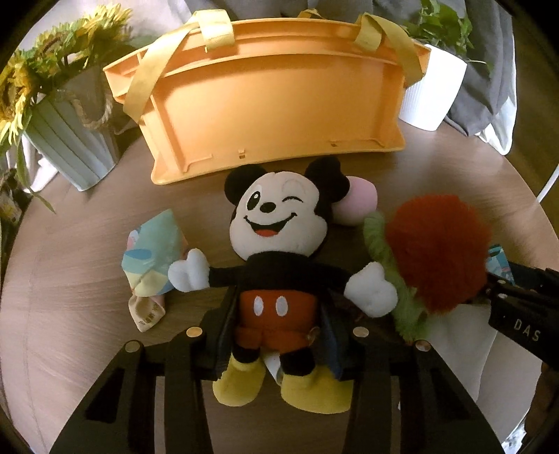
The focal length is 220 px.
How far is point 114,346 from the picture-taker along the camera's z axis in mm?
114

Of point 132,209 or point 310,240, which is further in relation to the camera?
point 132,209

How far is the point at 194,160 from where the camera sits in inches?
7.41

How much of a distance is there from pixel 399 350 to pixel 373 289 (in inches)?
1.20

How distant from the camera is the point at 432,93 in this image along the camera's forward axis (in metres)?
0.20

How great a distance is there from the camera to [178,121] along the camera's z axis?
147 mm

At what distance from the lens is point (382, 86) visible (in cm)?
14.7

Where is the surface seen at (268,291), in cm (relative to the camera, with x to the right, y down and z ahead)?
(-0.4, 2.4, 9.5)

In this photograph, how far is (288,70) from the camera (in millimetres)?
129

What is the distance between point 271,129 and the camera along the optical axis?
0.18 metres

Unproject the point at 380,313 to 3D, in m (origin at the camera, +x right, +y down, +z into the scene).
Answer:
(0.048, 0.035, 0.087)

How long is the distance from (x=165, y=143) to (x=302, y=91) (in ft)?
0.42

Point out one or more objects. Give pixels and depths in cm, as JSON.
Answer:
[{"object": "orange basket", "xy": [273, 105], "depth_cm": 15.7}, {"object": "mouse plush", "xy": [276, 251], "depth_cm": 10.6}]

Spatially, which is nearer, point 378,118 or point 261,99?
point 261,99

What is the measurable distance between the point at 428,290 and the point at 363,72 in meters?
0.17

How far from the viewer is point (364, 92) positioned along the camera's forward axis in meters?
0.15

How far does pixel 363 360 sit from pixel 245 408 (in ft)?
0.28

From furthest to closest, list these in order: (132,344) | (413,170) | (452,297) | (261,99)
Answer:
(413,170)
(261,99)
(452,297)
(132,344)
